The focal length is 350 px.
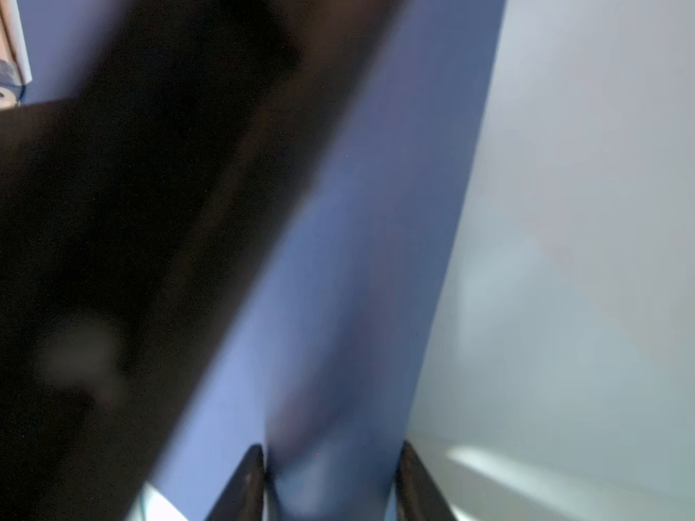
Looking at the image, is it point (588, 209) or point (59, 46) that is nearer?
point (588, 209)

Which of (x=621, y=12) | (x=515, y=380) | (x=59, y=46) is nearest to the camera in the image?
(x=621, y=12)

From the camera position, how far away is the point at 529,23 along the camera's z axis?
0.067 m

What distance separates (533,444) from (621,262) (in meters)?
0.043

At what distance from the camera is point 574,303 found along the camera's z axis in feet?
0.240

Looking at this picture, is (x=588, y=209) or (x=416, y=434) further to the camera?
(x=416, y=434)

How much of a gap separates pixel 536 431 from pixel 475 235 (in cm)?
4.4

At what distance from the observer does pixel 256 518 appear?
76mm

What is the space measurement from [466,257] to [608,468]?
0.049 m

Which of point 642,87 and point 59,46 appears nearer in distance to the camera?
point 642,87

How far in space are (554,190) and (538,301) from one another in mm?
22

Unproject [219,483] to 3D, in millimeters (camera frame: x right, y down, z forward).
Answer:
(-54, 87, 145)

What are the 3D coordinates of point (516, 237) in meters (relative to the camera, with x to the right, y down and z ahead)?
(0.036, -0.005, 0.076)

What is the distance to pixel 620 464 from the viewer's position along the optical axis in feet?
0.246

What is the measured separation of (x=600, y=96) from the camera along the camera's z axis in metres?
0.064

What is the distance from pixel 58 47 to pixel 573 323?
24.4 centimetres

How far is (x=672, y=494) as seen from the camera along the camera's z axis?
0.071m

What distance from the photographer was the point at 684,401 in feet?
0.222

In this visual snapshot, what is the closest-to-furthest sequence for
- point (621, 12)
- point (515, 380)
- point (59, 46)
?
point (621, 12), point (515, 380), point (59, 46)

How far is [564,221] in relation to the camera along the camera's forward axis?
7.1cm

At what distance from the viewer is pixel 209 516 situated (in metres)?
0.068

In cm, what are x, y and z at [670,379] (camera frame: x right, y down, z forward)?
(5.9, 2.0, 6.8)

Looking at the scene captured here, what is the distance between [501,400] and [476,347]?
12 mm
